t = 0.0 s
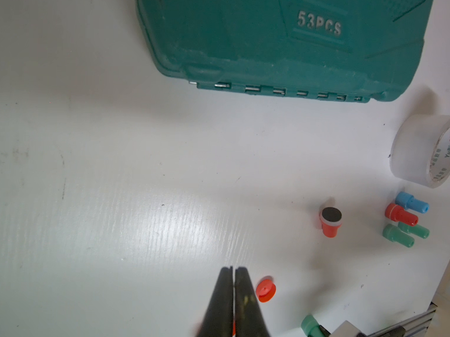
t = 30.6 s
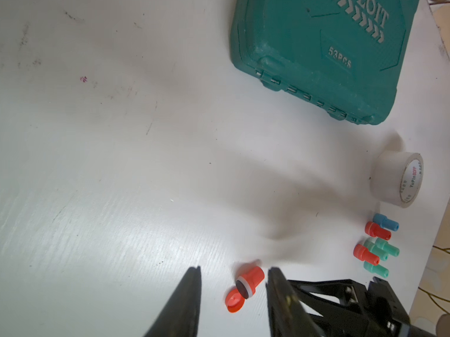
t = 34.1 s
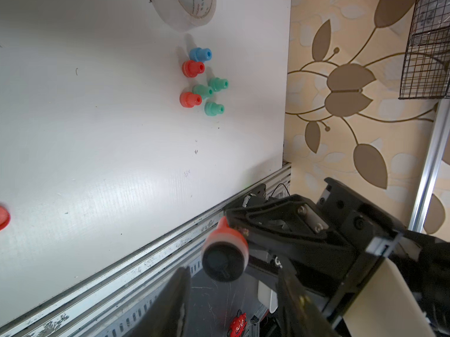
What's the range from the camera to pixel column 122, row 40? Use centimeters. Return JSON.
{"answer_cm": 27.6}
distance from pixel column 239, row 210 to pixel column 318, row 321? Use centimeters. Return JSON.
{"answer_cm": 9.2}
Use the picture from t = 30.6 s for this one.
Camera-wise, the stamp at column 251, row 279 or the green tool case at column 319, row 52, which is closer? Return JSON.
{"answer": "green tool case"}
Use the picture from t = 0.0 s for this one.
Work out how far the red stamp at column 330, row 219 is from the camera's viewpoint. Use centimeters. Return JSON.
{"answer_cm": 24.1}
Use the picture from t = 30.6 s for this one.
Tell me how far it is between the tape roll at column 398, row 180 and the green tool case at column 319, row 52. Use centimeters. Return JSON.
{"answer_cm": 28.0}
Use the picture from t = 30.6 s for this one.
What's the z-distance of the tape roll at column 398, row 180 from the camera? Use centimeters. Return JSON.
{"answer_cm": 32.8}
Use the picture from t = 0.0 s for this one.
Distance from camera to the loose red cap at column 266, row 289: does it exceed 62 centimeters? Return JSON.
{"answer": false}
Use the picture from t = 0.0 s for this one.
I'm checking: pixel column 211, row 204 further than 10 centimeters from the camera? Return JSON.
{"answer": true}
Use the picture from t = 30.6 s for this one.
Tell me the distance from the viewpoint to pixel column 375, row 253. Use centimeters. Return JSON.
{"answer_cm": 37.5}
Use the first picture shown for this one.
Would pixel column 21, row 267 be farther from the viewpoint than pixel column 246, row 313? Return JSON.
{"answer": true}
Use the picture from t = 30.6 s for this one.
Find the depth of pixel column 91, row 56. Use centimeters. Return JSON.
{"answer_cm": 16.1}
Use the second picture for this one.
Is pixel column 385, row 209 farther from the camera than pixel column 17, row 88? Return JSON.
{"answer": true}
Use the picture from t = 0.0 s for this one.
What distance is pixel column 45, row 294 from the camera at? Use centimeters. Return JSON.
{"answer_cm": 16.1}
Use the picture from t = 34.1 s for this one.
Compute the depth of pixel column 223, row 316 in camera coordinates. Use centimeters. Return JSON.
{"answer_cm": 58.1}
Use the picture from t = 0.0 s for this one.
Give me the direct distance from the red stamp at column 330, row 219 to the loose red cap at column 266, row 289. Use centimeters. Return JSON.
{"answer_cm": 11.8}
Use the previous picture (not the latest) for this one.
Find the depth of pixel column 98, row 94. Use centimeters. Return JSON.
{"answer_cm": 16.7}
